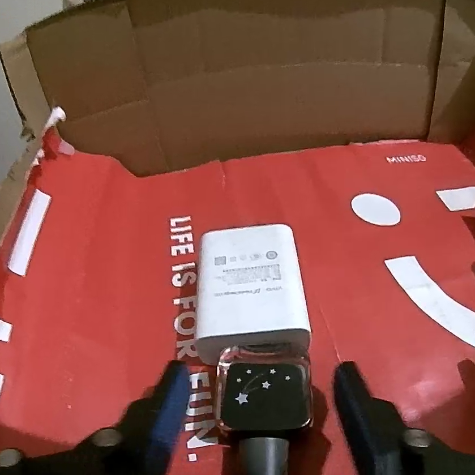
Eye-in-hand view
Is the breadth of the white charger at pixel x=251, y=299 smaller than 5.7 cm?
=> Yes.
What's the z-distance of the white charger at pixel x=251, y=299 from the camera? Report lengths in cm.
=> 13.5
